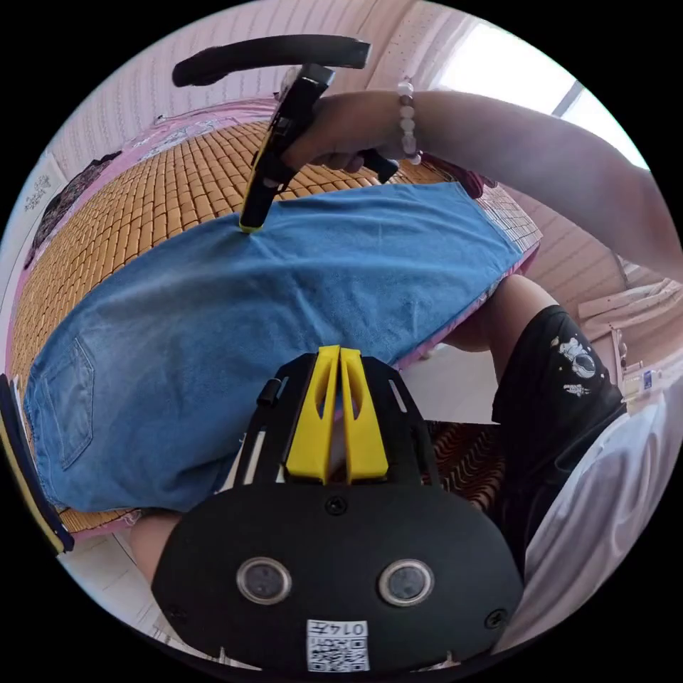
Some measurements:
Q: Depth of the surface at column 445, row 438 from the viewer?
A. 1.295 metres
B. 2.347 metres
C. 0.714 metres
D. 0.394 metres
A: D.
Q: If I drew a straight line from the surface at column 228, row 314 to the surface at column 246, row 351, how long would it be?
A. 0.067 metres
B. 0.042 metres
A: B.
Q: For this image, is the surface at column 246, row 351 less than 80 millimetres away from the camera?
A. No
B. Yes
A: A.
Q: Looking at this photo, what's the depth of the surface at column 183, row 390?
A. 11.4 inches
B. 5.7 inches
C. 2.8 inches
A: B.
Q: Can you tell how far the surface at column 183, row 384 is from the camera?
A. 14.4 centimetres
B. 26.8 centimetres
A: A.
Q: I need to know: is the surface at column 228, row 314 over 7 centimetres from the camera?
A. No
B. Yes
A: B.
